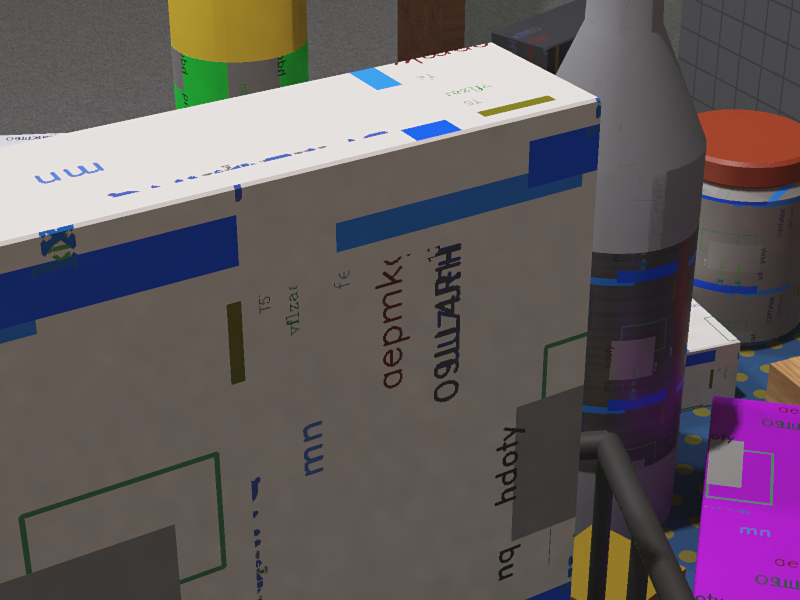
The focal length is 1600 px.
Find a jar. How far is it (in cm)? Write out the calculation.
Position in the image: (750, 224)
Edge pixels: (746, 110), (746, 345)
Size in pixels = 345 − 110 = 235 px
Physical size ≈ 13.2 cm
Depth = focal length × physical size ÷ size in pixels = 1600 × 13.2 ÷ 235 = 89.9 cm
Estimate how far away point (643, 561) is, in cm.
51.7
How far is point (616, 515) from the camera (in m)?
0.728
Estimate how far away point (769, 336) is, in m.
0.887
